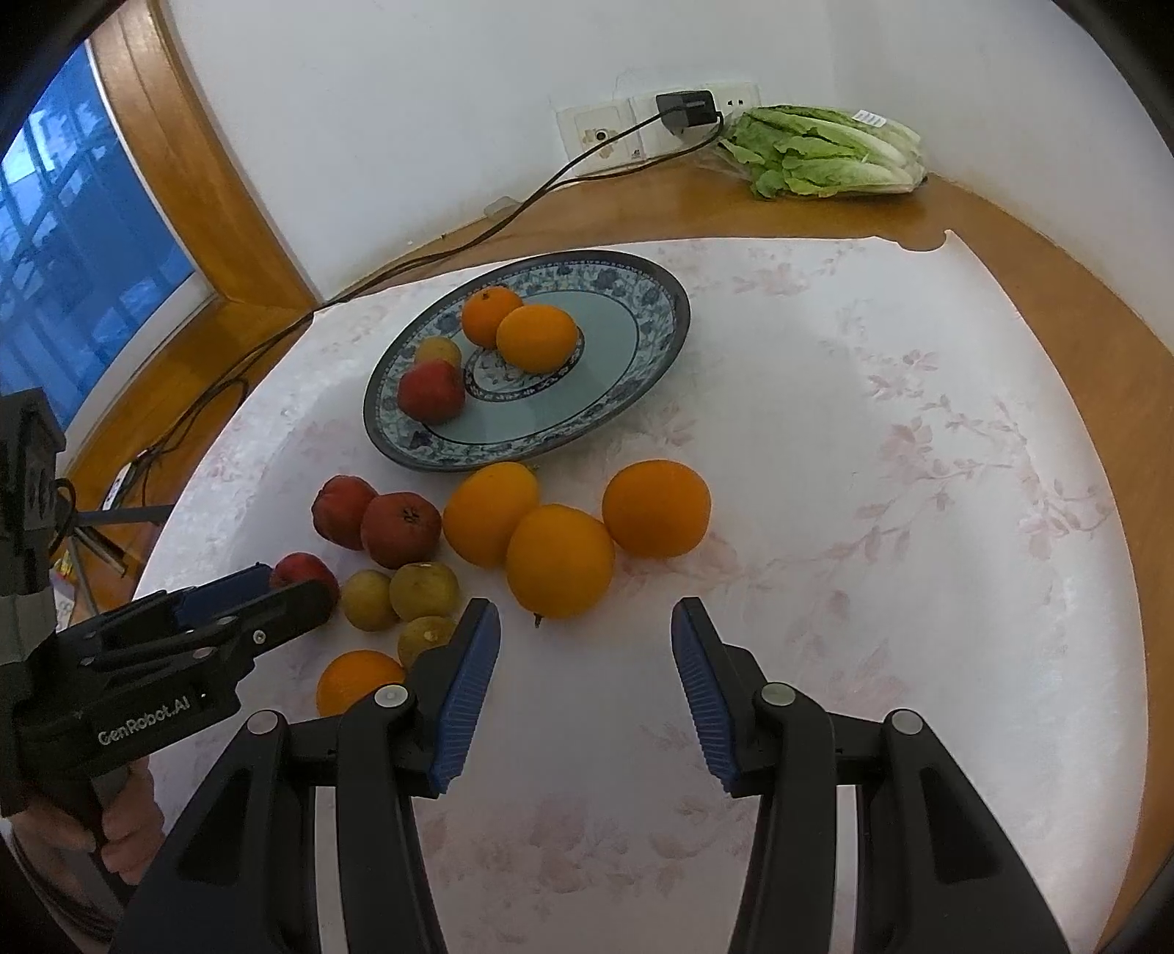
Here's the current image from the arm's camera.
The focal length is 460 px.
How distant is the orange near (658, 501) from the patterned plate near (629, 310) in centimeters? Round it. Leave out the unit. 14
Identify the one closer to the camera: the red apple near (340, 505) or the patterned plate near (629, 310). red apple
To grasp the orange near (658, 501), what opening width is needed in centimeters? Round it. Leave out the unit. 3
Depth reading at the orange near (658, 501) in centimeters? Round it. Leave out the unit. 13
